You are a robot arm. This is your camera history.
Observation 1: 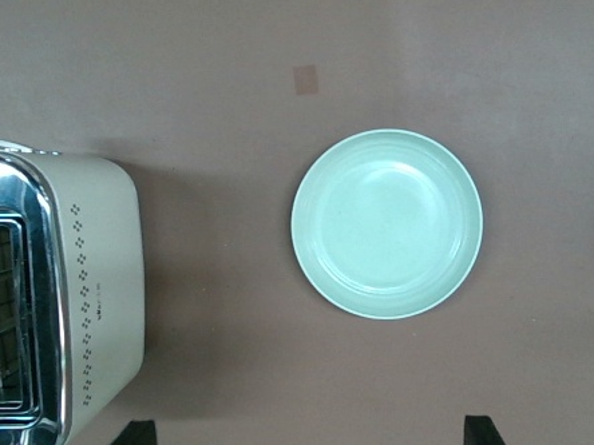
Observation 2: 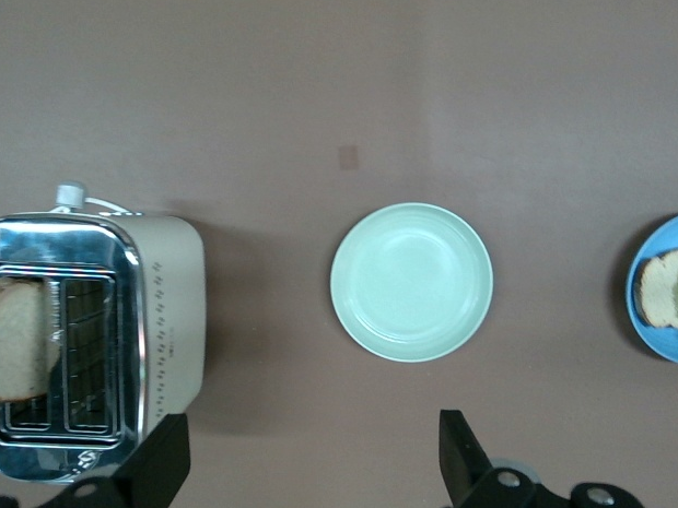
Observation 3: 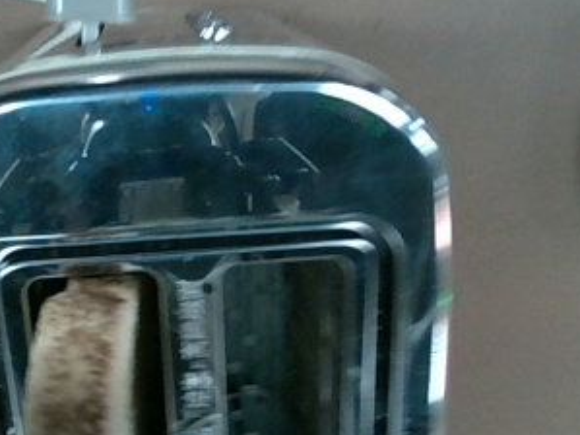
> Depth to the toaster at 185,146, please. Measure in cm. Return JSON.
{"result_cm": 18.8}
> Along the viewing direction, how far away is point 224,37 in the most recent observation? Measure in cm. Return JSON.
{"result_cm": 23.0}
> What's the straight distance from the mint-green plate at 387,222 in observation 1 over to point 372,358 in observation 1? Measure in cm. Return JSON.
{"result_cm": 15.4}
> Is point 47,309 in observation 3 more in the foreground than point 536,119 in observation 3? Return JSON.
{"result": true}
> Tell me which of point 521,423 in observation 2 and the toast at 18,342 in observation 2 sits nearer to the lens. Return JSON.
{"result": "toast at 18,342 in observation 2"}
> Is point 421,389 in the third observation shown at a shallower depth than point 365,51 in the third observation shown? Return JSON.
{"result": true}
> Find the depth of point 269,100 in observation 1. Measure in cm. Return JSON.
{"result_cm": 55.4}
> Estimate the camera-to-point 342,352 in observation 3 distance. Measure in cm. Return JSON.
{"result_cm": 22.4}
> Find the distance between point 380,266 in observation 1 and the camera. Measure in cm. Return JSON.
{"result_cm": 55.3}
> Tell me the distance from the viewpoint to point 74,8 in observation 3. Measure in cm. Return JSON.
{"result_cm": 22.7}
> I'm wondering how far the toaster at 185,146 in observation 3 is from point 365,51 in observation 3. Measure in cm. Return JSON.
{"result_cm": 21.1}
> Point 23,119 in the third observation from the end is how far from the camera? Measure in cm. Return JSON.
{"result_cm": 57.4}
